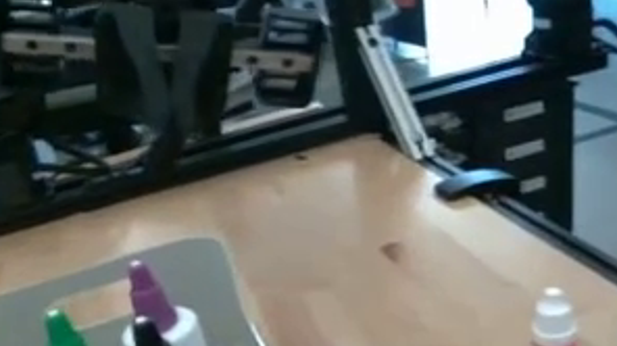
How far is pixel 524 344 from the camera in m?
0.35

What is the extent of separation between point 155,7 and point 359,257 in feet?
0.69

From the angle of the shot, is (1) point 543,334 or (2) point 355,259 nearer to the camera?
(1) point 543,334

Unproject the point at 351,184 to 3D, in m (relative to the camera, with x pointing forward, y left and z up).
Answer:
(0.605, -0.037, -0.012)

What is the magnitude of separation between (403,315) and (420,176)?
224mm

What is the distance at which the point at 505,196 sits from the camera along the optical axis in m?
0.53

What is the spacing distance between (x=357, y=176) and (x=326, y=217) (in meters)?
0.09

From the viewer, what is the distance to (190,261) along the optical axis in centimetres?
33.4

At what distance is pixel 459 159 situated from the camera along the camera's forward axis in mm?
773

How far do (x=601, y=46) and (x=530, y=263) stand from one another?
1.540 feet

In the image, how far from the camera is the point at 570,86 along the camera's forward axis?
0.79m

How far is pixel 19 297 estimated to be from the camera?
1.033 feet

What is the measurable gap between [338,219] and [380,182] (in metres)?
0.07

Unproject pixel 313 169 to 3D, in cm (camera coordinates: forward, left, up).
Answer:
(66.0, -0.4, 0.1)

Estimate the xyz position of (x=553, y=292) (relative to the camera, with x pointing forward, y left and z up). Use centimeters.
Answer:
(30.3, -10.8, -5.4)

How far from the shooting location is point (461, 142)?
768 mm

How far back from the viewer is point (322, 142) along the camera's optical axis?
0.73 metres

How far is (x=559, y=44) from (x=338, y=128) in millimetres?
274

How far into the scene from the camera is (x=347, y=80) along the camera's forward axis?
715 mm
